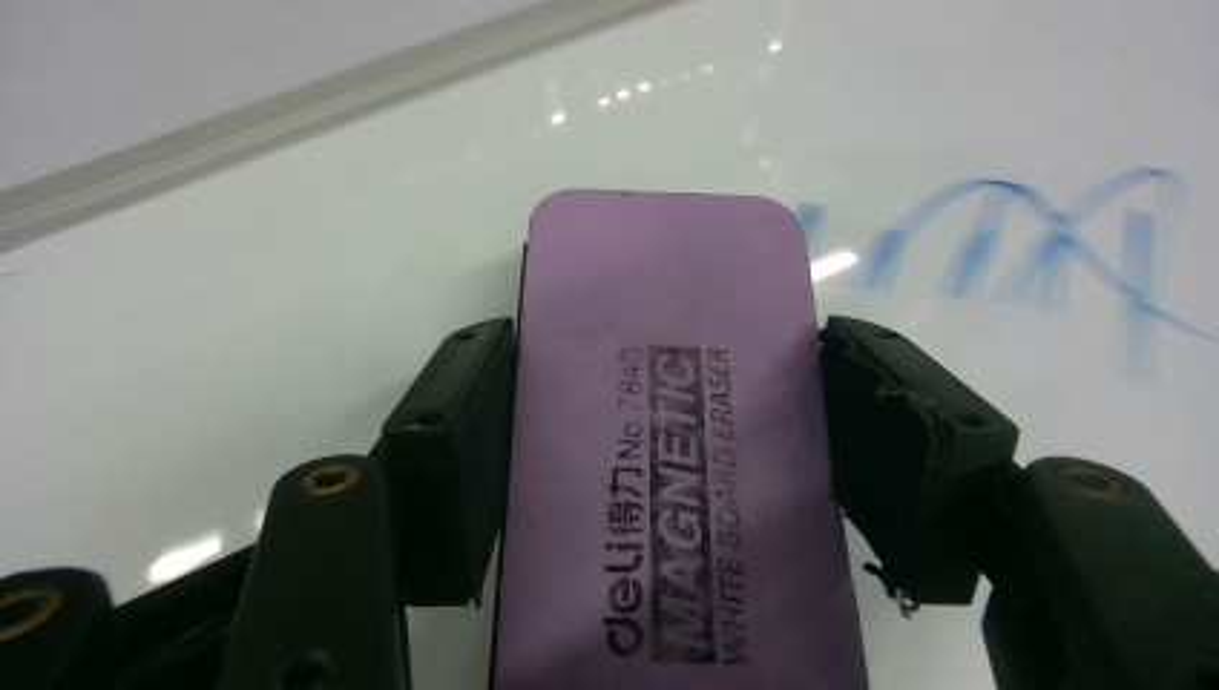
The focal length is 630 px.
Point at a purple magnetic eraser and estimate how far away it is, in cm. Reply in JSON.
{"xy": [674, 576], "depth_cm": 7.7}
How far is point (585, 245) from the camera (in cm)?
9.8
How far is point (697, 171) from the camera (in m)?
0.153
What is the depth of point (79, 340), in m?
0.136
